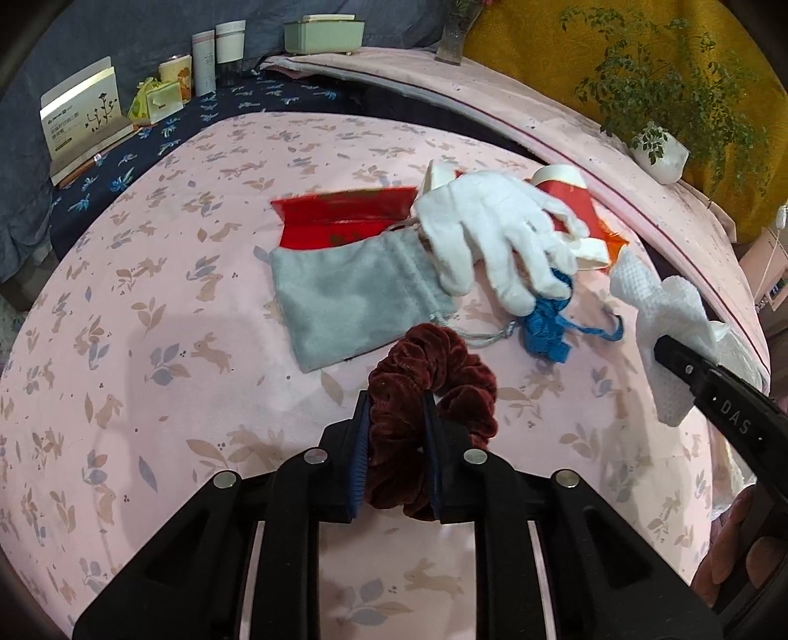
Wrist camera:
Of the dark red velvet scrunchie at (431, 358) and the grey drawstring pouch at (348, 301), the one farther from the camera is the grey drawstring pouch.
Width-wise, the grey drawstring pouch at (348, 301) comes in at 9.3 cm.
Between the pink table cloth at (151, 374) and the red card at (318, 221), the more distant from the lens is the red card.
